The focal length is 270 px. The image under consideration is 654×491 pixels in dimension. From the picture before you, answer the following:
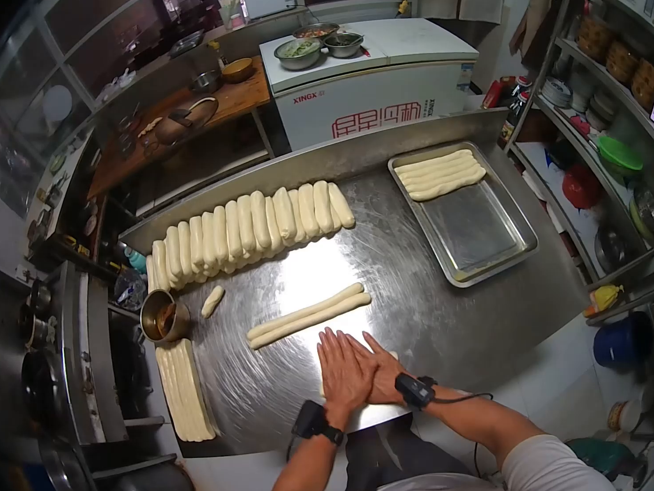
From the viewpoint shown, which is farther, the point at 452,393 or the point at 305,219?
the point at 305,219

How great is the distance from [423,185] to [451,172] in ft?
0.33

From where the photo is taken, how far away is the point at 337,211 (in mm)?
670

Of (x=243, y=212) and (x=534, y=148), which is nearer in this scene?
(x=243, y=212)

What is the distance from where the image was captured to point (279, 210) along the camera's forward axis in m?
0.65

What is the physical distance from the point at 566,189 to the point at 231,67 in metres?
2.19

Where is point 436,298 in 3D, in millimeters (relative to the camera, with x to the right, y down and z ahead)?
(246, 118, 571)

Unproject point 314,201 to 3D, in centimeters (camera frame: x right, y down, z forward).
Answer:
(-3.2, -11.0, 67.2)

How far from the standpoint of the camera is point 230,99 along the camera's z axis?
1.13 m

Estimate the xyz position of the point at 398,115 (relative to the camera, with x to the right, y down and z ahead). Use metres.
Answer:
(0.378, -0.717, 1.337)

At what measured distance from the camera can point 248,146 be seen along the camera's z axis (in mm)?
1442

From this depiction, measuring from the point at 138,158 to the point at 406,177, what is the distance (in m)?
1.29

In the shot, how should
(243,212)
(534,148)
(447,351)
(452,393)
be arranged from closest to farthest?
1. (452,393)
2. (447,351)
3. (243,212)
4. (534,148)

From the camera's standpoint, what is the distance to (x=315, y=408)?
403 mm

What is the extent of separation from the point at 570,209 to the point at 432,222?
1.47 m

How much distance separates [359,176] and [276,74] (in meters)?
0.72

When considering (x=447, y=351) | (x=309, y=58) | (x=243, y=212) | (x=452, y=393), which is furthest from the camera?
(x=309, y=58)

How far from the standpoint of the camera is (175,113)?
1134 millimetres

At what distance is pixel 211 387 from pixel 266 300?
0.863ft

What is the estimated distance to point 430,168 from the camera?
702mm

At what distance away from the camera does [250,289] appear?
64.4 cm

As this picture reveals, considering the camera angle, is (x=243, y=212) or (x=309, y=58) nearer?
(x=243, y=212)

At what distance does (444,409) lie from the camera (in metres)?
0.35
